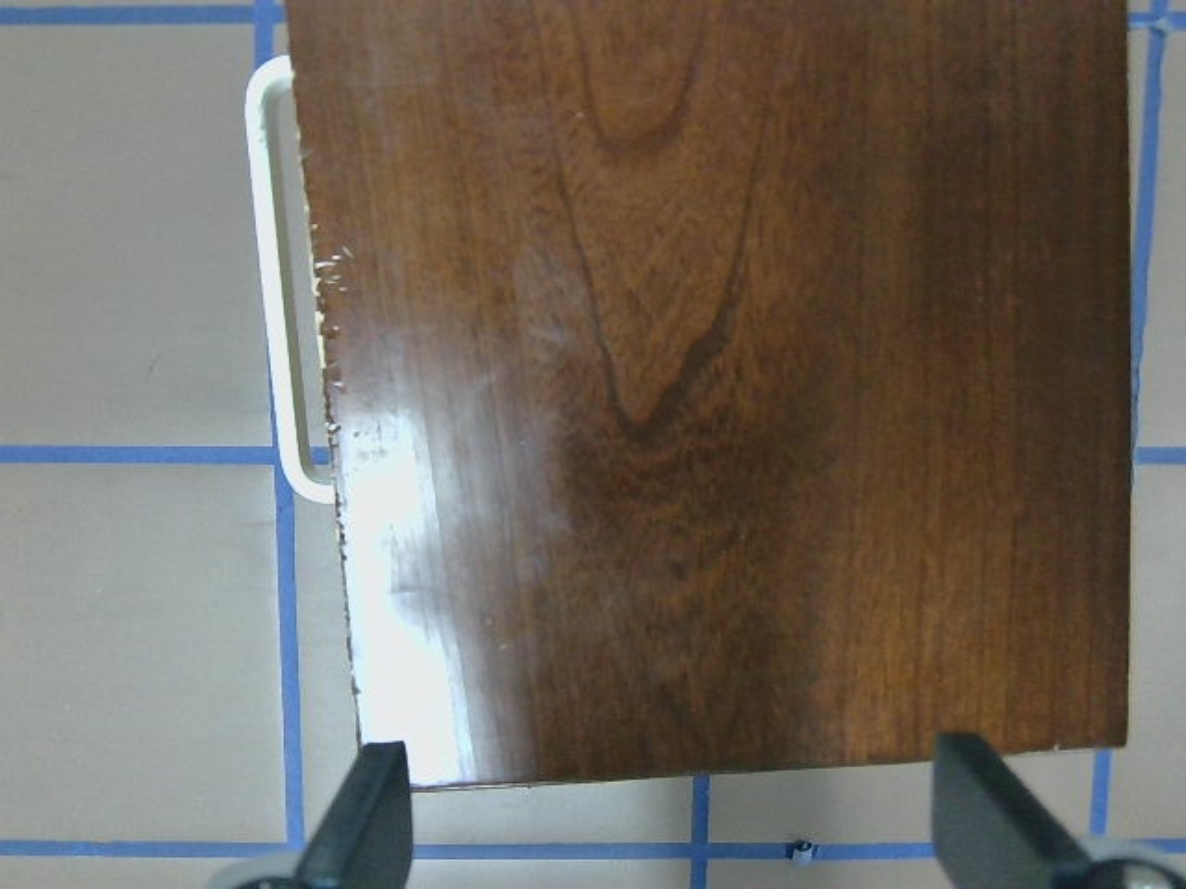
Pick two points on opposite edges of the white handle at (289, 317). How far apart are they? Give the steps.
Real size ≈ 16.0 cm
Endpoints: (264, 65), (308, 498)
Size in pixels = √((308 − 264)² + (498 − 65)²) = 435 px
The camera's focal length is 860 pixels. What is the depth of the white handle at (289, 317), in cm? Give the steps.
Depth = focal length × real size / size in pixels = 860 × 16.0 / 435 = 31.6 cm
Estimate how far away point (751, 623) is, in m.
0.281
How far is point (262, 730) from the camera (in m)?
0.504
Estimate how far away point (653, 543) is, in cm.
27.8
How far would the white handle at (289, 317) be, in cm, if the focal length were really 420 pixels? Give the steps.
Depth = focal length × real size / size in pixels = 420 × 16.0 / 435 = 15.4 cm
